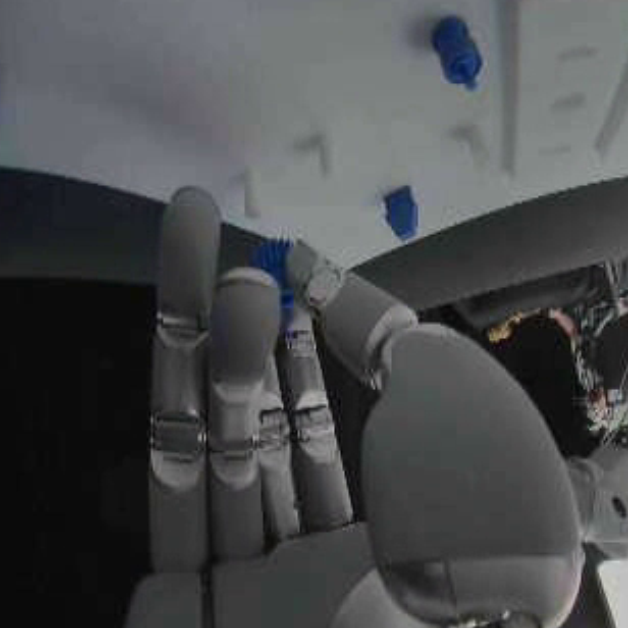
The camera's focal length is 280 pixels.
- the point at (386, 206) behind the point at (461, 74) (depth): 96mm.
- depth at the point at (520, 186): 158mm.
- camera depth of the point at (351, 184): 155mm.
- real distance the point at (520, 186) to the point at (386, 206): 105mm.
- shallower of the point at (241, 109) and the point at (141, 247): The point at (241, 109).
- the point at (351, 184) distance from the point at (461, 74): 88mm.
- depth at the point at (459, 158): 136mm.
